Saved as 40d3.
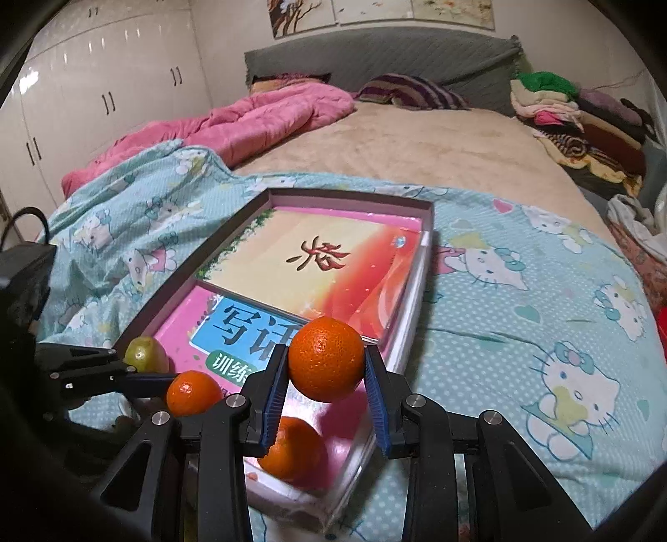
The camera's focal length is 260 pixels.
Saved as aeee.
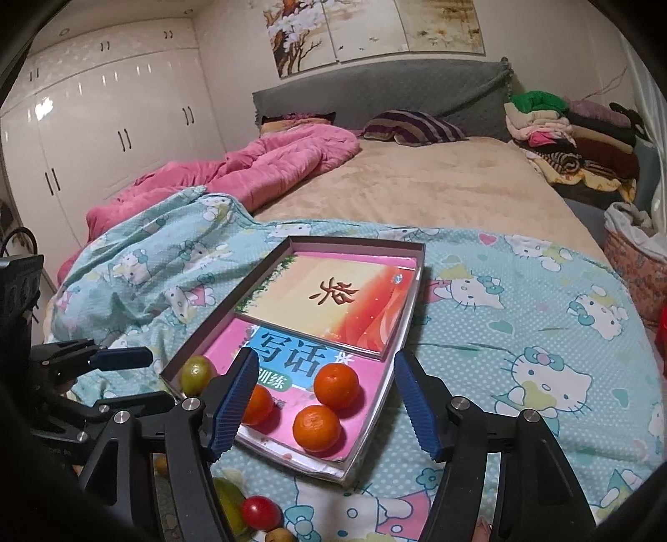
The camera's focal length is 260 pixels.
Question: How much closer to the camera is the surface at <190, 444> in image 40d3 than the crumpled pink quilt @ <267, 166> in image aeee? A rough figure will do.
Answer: 713 mm.

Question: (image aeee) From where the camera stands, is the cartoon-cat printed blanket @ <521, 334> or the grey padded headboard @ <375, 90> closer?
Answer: The cartoon-cat printed blanket.

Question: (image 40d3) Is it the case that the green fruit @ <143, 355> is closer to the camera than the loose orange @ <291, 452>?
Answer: No.

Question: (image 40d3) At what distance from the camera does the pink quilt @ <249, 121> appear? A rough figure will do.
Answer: About 608 mm.

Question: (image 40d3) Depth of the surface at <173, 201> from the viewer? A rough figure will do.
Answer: About 402 mm.

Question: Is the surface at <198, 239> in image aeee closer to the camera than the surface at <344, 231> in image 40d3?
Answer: No.

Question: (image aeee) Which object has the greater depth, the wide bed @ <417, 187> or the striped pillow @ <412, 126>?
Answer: The striped pillow.

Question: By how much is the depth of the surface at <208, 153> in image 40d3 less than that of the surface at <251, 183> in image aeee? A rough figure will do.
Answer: 195 mm.

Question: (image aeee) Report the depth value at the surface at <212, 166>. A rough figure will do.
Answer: About 971 mm.

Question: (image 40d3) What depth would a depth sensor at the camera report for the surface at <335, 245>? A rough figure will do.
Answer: About 256 mm.

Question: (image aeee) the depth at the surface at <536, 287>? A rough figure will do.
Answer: About 257 mm.

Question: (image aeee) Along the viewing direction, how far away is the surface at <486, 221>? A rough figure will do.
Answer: About 418 mm.

